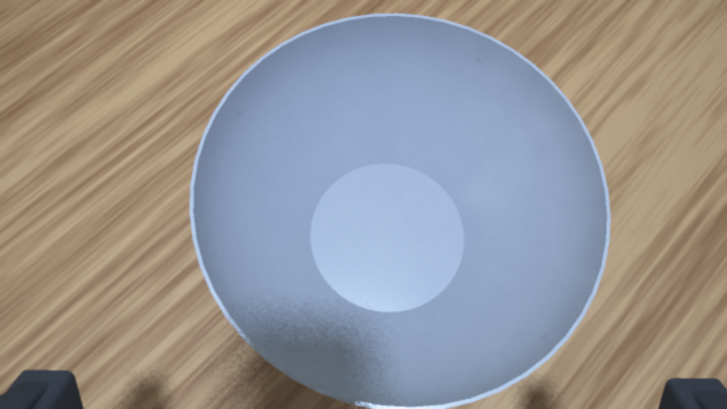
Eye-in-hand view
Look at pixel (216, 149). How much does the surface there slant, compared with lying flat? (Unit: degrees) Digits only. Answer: 73
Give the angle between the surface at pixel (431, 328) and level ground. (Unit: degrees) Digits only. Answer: 47
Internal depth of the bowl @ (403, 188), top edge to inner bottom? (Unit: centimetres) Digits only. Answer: 5.3
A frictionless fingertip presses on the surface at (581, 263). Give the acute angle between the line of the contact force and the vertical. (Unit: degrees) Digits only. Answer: 70
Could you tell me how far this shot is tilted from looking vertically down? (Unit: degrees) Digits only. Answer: 20
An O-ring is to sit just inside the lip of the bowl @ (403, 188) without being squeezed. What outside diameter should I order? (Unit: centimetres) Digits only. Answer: 13.2
